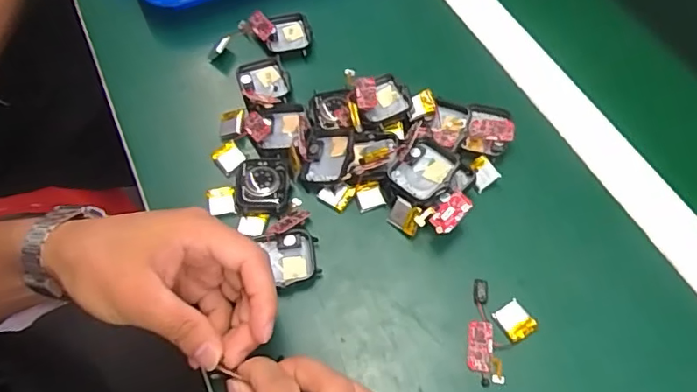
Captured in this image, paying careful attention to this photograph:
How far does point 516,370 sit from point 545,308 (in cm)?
4.4

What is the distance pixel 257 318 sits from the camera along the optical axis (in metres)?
0.274

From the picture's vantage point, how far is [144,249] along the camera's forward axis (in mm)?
281

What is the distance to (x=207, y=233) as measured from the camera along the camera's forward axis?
28.5cm

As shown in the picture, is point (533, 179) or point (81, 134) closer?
point (533, 179)

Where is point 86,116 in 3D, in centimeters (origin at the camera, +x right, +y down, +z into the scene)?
(-31.5, -9.5, 64.3)

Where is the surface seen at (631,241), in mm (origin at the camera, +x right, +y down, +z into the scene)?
(189, 30, 358)

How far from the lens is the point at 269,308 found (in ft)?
0.908

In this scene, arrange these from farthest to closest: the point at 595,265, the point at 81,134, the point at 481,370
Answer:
the point at 81,134, the point at 595,265, the point at 481,370

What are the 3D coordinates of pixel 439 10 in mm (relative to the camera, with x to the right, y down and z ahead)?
(81, -165, 476)

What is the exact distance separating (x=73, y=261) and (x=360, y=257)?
173 millimetres

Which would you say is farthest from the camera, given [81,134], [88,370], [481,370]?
[81,134]

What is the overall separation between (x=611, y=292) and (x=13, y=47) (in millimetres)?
629

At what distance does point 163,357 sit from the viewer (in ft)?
1.584

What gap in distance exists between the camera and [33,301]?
1.100ft

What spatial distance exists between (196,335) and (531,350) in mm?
197

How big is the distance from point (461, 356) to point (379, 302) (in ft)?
0.197

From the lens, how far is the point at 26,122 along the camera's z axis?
2.062ft

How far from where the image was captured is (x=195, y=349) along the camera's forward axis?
0.284 metres

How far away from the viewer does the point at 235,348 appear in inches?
11.29

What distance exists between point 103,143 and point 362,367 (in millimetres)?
486

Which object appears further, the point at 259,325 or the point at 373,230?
the point at 373,230

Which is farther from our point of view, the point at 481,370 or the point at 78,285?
the point at 481,370
